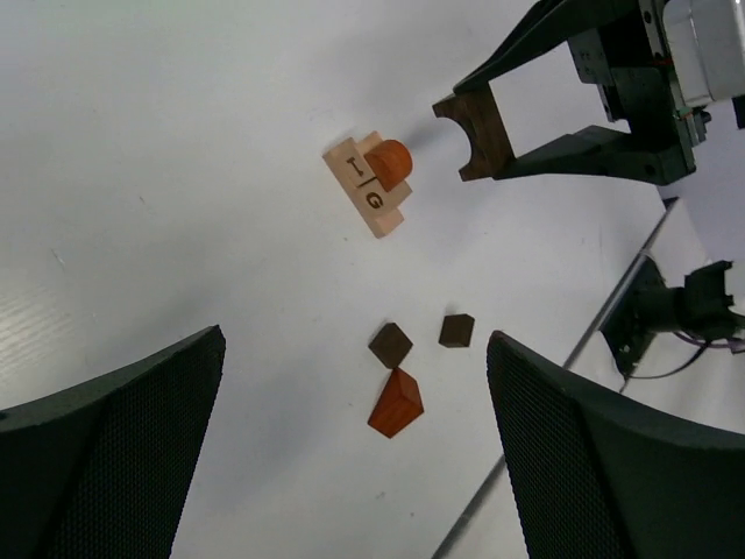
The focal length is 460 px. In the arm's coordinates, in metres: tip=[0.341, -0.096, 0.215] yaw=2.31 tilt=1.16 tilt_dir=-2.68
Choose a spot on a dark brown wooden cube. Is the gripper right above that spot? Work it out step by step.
Dark brown wooden cube: at (456, 331)
Going straight down, the gripper lands at: (203, 354)
Error right in the image ≈ 0.227 m
Error up in the image ≈ 0.030 m
Image right, in the arm's axes = (cos(yaw), sin(yaw)) = (cos(2.31), sin(2.31)) = (-0.674, 0.739)
Image up, in the arm's axes = (-sin(yaw), cos(yaw)) = (-0.739, -0.674)
Move = error right · image right + error up · image up = 0.227 · (-0.674, 0.739) + 0.030 · (-0.739, -0.674) = (-0.175, 0.148) m
Target = tip + move = (0.341, -0.096) + (-0.175, 0.148) = (0.166, 0.052) m
Distance to move = √((-0.175)² + 0.148²) = 0.229 m
Lined up (within 0.02 m)? 0.229 ≥ 0.02, so no
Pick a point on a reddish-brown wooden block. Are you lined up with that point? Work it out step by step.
Reddish-brown wooden block: at (399, 407)
Going straight down, the gripper lands at: (203, 354)
Error right in the image ≈ 0.159 m
Error up in the image ≈ -0.038 m
Image right, in the arm's axes = (cos(yaw), sin(yaw)) = (cos(2.31), sin(2.31)) = (-0.674, 0.739)
Image up, in the arm's axes = (-sin(yaw), cos(yaw)) = (-0.739, -0.674)
Move = error right · image right + error up · image up = 0.159 · (-0.674, 0.739) + (-0.038) · (-0.739, -0.674) = (-0.079, 0.143) m
Target = tip + move = (0.341, -0.096) + (-0.079, 0.143) = (0.262, 0.047) m
Distance to move = √((-0.079)² + 0.143²) = 0.163 m
Lined up (within 0.02 m)? 0.163 ≥ 0.02, so no
